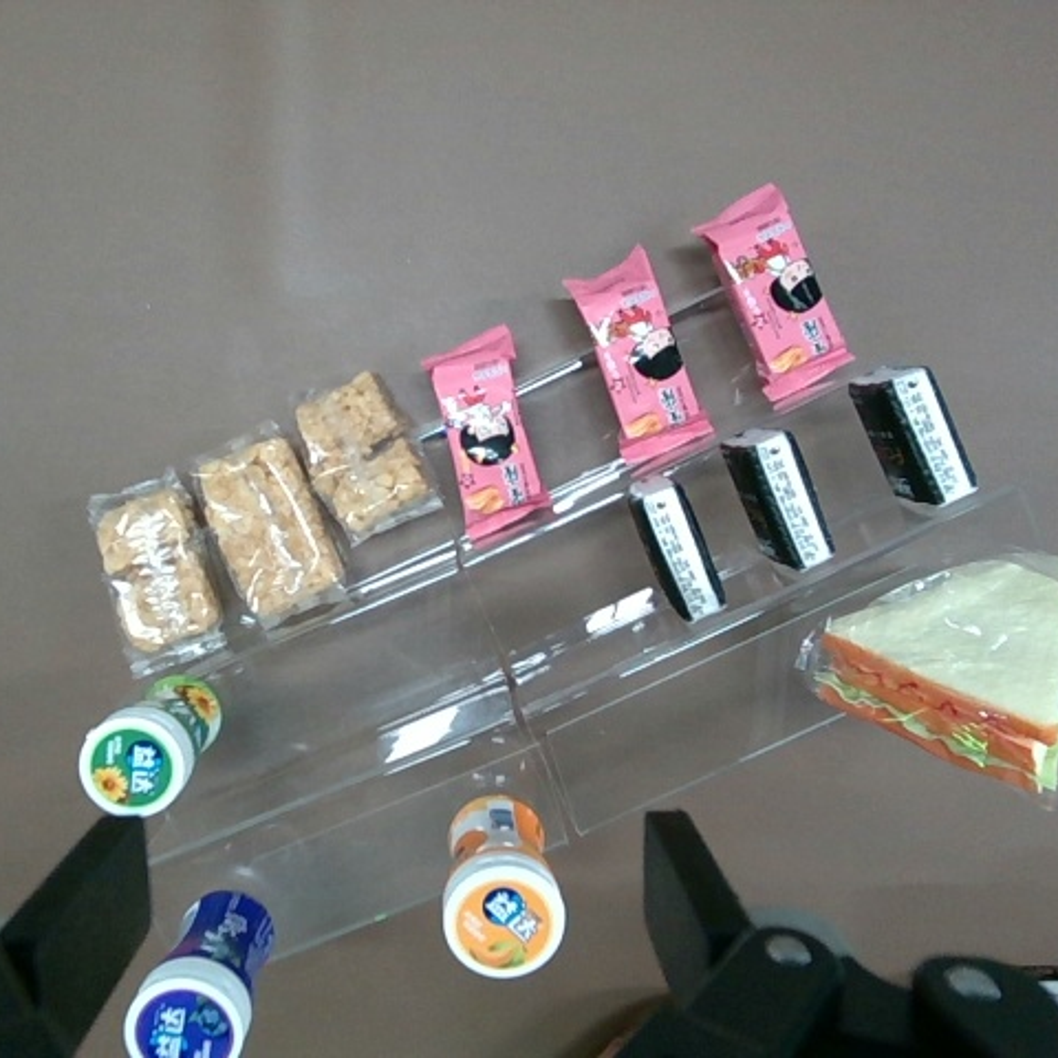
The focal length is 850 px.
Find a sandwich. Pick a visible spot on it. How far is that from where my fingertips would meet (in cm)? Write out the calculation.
Where the fingertips would meet: pixel (403, 822), depth: about 15.5 cm
Sandwich: pixel (964, 660), depth: about 37.5 cm
Forward = object depth - fingertip depth = 37.5 - 15.5 = 22.0 cm
Right of the fingertips: about 23.6 cm
Down from the fingertips: about 0.5 cm
Total distance = sqrt(forward^2 + right^2 + down^2) = sqrt(22.0^2 + 23.6^2 + 0.5^2) = 32.3 cm
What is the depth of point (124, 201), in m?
0.577
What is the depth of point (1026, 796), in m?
0.612
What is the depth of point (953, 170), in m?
0.570
